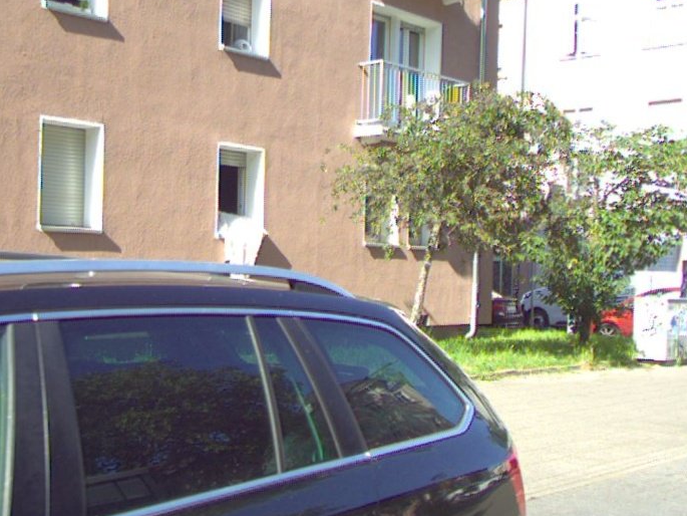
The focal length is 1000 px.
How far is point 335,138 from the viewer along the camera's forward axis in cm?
1711

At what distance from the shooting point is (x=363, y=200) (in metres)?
17.8

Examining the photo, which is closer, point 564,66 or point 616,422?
point 616,422

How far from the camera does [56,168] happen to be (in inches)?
504

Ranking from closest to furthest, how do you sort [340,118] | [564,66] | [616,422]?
[616,422], [340,118], [564,66]

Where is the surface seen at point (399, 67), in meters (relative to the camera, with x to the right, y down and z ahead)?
(0.93, -3.34, 18.96)

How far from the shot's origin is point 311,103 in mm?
16659

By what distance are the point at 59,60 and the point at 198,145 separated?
2678 mm

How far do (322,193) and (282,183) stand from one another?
102 cm

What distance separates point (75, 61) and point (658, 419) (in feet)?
25.8

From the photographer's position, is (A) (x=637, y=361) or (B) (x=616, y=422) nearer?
(B) (x=616, y=422)

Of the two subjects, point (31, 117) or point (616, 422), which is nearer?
point (616, 422)

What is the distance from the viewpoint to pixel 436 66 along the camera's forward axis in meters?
19.9

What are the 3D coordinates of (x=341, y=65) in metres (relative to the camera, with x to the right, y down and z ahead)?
(-0.10, -3.12, 17.31)

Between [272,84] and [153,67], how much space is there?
255cm

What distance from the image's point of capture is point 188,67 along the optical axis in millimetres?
14317

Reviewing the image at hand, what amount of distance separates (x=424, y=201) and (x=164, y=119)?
14.3ft

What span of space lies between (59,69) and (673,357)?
1157 centimetres

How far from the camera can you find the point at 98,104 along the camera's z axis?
1296cm

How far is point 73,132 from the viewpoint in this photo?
513 inches

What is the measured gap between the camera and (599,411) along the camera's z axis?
11.5 meters

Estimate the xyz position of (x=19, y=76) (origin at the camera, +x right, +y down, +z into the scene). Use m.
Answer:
(-4.01, -2.19, 11.93)

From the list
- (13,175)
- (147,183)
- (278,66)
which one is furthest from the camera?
(278,66)
